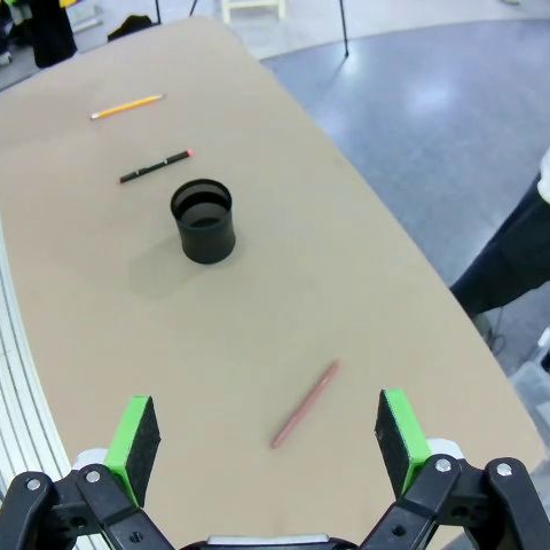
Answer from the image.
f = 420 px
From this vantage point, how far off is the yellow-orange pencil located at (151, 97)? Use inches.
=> about 30.0in
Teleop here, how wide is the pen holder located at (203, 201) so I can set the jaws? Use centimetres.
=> about 7.2cm
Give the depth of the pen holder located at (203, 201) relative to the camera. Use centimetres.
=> about 58.3cm
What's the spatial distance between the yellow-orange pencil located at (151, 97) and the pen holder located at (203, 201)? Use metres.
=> about 0.345m
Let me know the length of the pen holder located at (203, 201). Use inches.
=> about 4.8in
